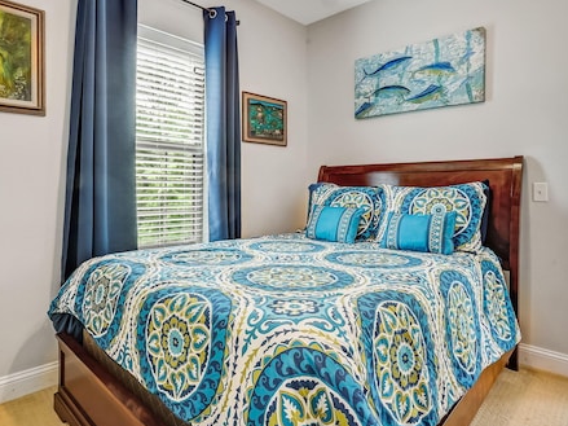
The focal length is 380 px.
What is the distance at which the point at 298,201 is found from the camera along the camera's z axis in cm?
360

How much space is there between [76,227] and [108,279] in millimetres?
693

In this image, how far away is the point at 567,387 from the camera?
2.13 meters

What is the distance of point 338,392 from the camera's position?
84 cm

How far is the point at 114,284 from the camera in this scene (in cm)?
155

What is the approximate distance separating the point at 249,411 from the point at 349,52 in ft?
9.95

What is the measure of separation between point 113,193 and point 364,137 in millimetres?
1989

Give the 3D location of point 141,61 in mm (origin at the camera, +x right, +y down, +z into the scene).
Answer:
(-945, -1006, 2478)

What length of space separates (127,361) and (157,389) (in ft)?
0.75

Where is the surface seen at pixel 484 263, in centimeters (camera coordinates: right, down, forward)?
(109, 27, 206)

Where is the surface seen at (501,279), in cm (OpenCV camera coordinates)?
(124, 37, 217)

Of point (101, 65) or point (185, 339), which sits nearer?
point (185, 339)

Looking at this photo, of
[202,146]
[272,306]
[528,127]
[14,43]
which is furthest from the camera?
[202,146]

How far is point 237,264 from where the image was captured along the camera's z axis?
5.55ft

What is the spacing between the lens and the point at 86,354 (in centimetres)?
169

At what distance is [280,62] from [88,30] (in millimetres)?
1674

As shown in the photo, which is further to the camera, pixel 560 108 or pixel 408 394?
pixel 560 108

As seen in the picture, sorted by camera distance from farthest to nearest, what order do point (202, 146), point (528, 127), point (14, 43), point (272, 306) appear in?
1. point (202, 146)
2. point (528, 127)
3. point (14, 43)
4. point (272, 306)

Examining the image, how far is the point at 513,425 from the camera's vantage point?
178 cm

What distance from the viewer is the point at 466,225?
217 centimetres

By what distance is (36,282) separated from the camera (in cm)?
208

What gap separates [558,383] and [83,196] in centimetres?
288

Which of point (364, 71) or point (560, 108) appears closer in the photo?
point (560, 108)
